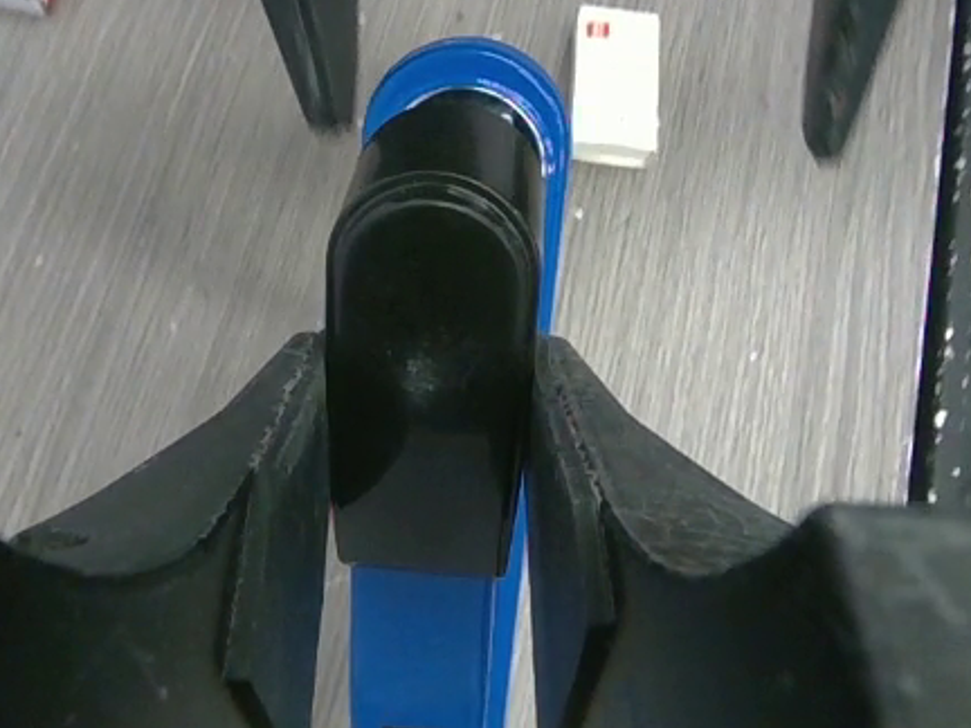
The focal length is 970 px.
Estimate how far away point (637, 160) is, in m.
0.353
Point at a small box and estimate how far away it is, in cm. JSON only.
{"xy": [619, 34], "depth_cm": 35.8}
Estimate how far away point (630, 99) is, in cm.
34.9
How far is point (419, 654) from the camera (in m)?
0.152
